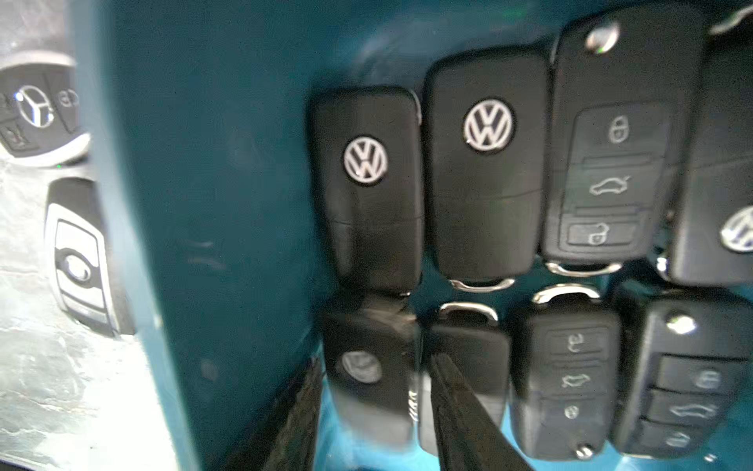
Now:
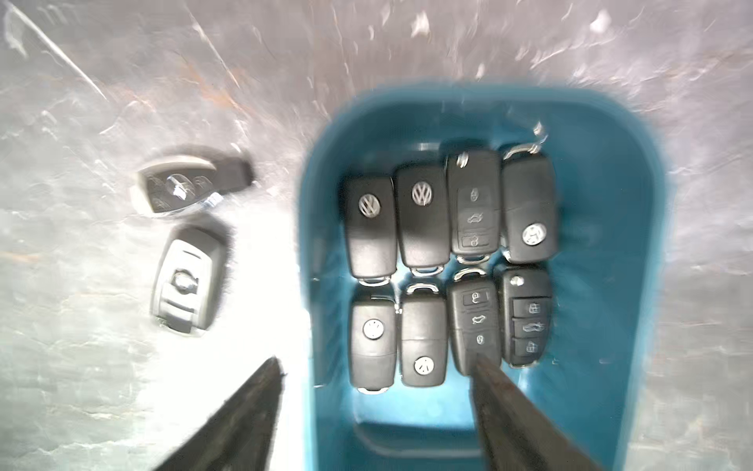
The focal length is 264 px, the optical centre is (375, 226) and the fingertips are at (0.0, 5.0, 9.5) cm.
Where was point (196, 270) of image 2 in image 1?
[88, 252]
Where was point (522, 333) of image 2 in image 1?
[667, 415]
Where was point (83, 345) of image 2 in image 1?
[8, 330]
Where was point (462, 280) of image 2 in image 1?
[551, 307]
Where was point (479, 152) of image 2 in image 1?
[652, 13]
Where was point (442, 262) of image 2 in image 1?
[517, 272]
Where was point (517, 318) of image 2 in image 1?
[663, 390]
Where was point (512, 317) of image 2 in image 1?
[652, 387]
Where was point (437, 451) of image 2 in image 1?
out of view
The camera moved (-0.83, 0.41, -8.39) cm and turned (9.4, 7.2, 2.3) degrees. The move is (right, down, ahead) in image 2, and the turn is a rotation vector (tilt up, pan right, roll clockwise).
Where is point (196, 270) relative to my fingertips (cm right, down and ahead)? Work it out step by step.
Same point in image 1: (88, 252)
Lens distortion: small
With the camera's turn undone = (88, 252) rotated by (-9.4, -7.2, -2.3) degrees = (-8, 320)
Disparity in x = -8 - 196 = -204 px
Pixels from centre = -8 - 375 = -383 px
Depth = (focal length · move right - pixels from centre · move ahead) / disparity = (264 · (-0.83) - (-383) · (-8.39)) / (-204) = (-219.12 - 3213.37) / (-204) = -3432.49 / (-204) = 16.8 cm
Right of the camera = (x - centre x) · depth / focal length = (196 - 375) · 16.8 / 264 = -11.4 cm
Down from the camera = (y - centre y) · depth / focal length = (270 - 226) · 16.8 / 264 = 2.8 cm
Offset = (right, down, depth) - fingertips = (-11.4, 2.8, 16.8) - (0.0, 5.0, 9.5) = (-11.4, -2.2, 7.3) cm
Would closing now pinch that exact spot? no
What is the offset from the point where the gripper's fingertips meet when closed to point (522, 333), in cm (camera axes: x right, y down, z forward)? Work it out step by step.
Same point in image 1: (667, 415)
Lens distortion: small
With the camera's turn undone = (667, 415) rotated by (-9.4, -7.2, -2.3) degrees = (640, 446)
Disparity in x = 640 - 522 = 118 px
Pixels from centre = 640 - 375 = 265 px
Depth = (focal length · move right - pixels from centre · move ahead) / disparity = (264 · (-0.83) - 265 · (-8.39)) / 118 = (-219.12 - (-2223.35)) / 118 = 2004.23 / 118 = 17.0 cm
Right of the camera ≈ 9.6 cm
Down from the camera ≈ 6.4 cm
Offset = (right, down, depth) - fingertips = (9.6, 6.4, 17.0) - (0.0, 5.0, 9.5) = (9.6, 1.4, 7.5) cm
Would closing now pinch that exact spot? no
